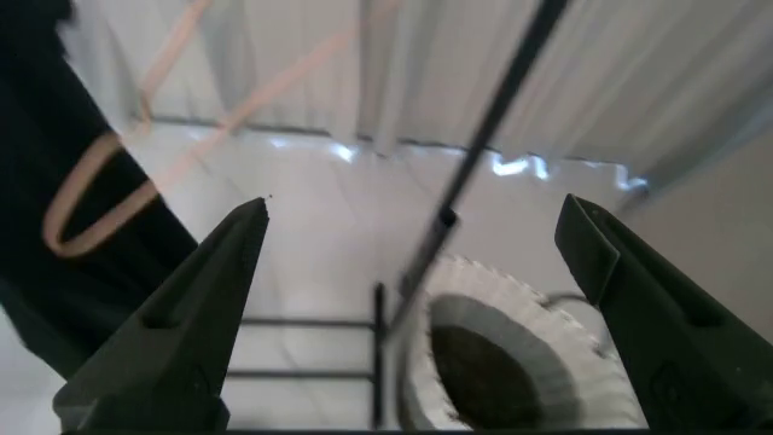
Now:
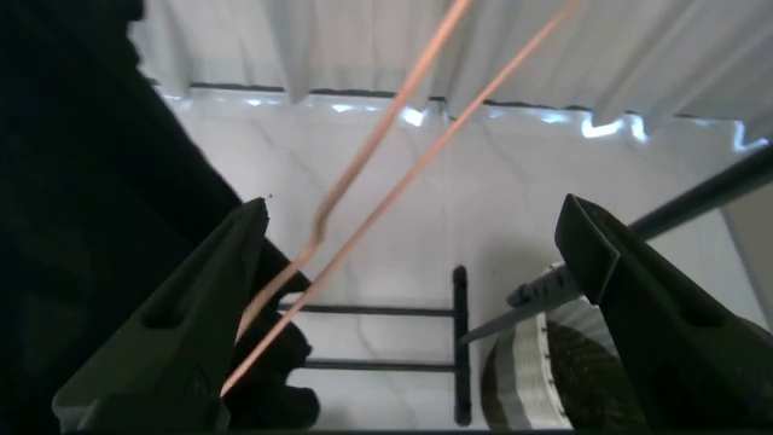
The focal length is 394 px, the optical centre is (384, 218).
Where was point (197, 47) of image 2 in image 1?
[143, 83]
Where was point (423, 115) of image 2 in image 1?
[353, 152]
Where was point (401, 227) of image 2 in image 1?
[327, 248]
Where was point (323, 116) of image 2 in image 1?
[261, 150]
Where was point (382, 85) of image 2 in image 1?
[314, 123]
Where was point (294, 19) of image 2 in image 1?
[233, 62]
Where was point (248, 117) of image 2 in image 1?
[189, 148]
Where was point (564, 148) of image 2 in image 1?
[479, 183]
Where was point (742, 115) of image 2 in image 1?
[622, 159]
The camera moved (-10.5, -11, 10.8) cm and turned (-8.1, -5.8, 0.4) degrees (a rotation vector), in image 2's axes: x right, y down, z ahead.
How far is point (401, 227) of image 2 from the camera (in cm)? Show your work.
Match in image 1: (327, 248)
Lens distortion: small
Corrected for the turn = (327, 248) rotated by (8.1, 5.8, -0.4) degrees = (367, 192)
Parallax in y = 192 - 227 = -35 px
Pixels from centre = 192 - 218 = -26 px
Depth = (focal length * move down - pixels from centre * move ahead) / parallax = (394 * (-11) - (-26) * 10.8) / (-35) = (-4334 - (-280.8)) / (-35) = -4053.2 / (-35) = 115.8 cm
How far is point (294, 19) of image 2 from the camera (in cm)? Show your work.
Match in image 1: (233, 62)
Lens distortion: small
Corrected for the turn = (233, 62) rotated by (8.1, 5.8, -0.4) degrees = (267, 1)
Parallax in x = 267 - 294 = -27 px
Pixels from centre = 267 - 384 = -117 px
Depth = (focal length * move right - pixels from centre * move ahead) / parallax = (394 * (-10.5) - (-117) * 10.8) / (-27) = (-4137 - (-1263.6)) / (-27) = -2873.4 / (-27) = 106.4 cm
